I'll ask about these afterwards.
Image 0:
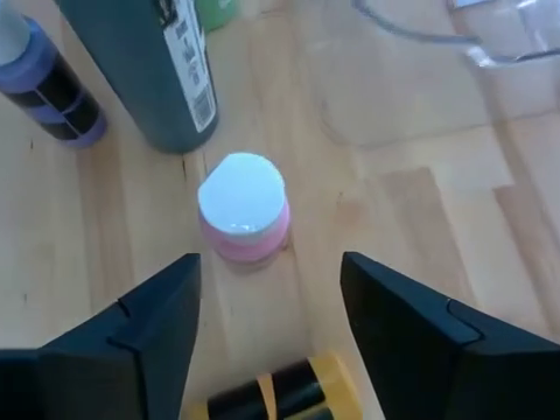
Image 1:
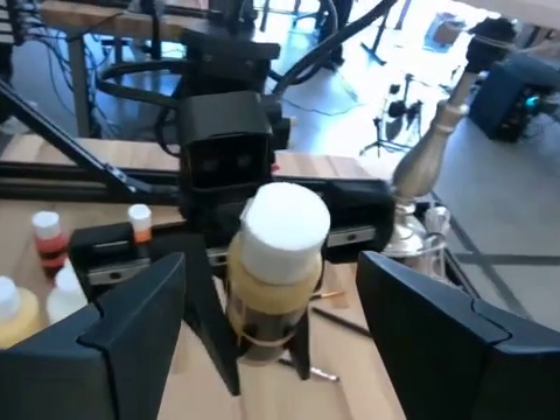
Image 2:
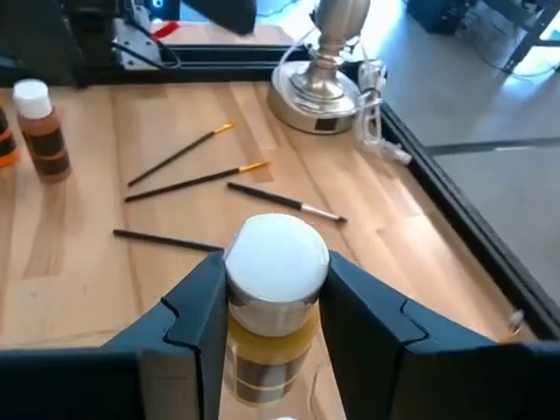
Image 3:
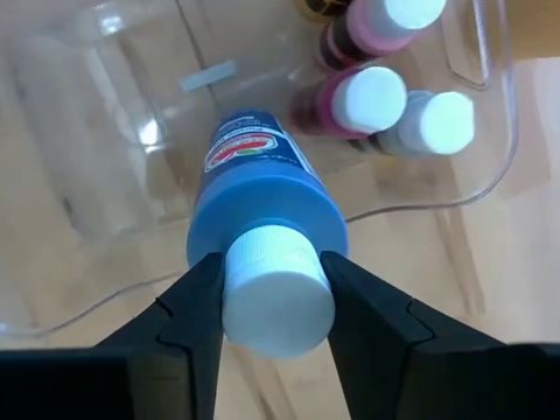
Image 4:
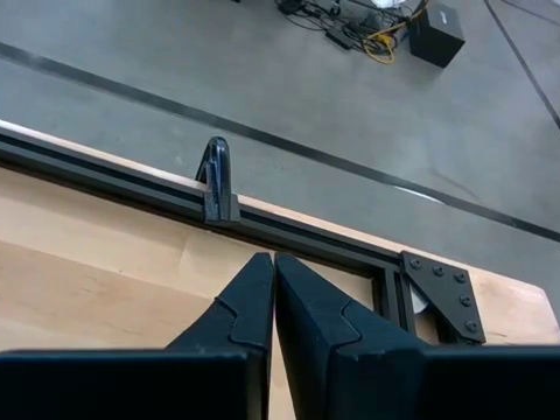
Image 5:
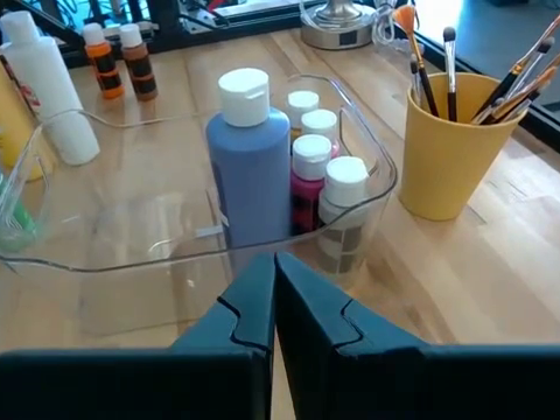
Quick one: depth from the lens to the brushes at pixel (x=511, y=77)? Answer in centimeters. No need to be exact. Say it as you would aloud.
Thirty centimetres.

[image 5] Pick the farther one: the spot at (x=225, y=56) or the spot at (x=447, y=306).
The spot at (x=225, y=56).

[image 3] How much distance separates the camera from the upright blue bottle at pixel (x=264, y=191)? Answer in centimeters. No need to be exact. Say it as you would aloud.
Eleven centimetres.

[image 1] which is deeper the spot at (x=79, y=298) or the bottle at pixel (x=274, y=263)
The spot at (x=79, y=298).

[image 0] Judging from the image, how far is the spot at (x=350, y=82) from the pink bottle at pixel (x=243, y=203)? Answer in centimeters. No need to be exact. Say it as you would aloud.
Sixteen centimetres.

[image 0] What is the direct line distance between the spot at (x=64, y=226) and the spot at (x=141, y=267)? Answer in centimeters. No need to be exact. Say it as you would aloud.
Five centimetres.

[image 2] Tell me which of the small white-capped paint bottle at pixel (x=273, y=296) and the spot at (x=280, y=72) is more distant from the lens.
The spot at (x=280, y=72).

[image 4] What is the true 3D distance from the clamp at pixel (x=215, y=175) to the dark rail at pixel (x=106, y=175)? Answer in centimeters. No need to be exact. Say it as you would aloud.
Eight centimetres.

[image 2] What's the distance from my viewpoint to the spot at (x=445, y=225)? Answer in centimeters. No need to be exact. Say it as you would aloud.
Forty-five centimetres.

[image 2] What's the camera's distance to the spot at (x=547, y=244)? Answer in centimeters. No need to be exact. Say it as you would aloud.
One hundred seventy-five centimetres.

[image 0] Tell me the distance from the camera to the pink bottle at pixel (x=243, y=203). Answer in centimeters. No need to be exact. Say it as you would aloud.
Eleven centimetres.

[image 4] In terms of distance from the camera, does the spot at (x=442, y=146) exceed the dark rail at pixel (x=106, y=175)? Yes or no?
Yes.

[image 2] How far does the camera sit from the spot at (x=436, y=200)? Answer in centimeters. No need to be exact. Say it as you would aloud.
Forty-seven centimetres.

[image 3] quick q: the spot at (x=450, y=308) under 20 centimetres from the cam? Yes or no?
No.

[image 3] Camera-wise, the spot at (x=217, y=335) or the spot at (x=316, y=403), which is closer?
The spot at (x=217, y=335).

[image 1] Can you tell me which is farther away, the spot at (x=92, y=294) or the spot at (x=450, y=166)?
The spot at (x=450, y=166).

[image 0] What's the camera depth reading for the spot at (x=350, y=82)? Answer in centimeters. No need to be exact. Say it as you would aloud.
Twenty-four centimetres.

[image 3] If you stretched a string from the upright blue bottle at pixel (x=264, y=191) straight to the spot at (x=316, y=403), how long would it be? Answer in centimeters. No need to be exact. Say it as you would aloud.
Twenty-six centimetres.

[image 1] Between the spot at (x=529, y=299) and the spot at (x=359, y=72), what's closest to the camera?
The spot at (x=529, y=299).

